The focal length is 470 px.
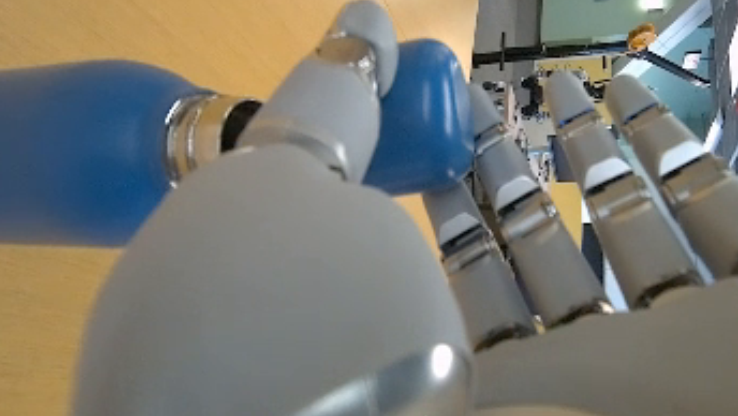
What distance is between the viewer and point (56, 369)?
37.3cm

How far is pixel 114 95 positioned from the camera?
0.173m

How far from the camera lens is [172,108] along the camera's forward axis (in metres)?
0.172

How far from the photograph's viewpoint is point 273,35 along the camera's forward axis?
54.5 centimetres

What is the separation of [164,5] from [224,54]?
0.227ft

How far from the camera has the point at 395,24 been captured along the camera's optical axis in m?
0.830

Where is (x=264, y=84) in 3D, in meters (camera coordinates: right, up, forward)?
(-0.105, 0.122, 0.537)

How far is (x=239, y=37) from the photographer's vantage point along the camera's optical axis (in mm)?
503

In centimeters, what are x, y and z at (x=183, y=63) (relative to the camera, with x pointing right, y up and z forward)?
(-15.4, 11.6, 44.5)

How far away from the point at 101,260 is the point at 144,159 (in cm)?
26.1

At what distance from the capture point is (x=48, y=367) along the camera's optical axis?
1.203 ft

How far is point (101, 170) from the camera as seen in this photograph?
0.169 metres

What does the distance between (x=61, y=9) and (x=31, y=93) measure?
215 mm

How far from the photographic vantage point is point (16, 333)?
349mm

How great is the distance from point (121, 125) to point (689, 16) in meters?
6.019

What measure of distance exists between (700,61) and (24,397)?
19.879 feet

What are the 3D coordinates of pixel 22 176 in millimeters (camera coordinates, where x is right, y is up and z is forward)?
(-111, 10, 182)
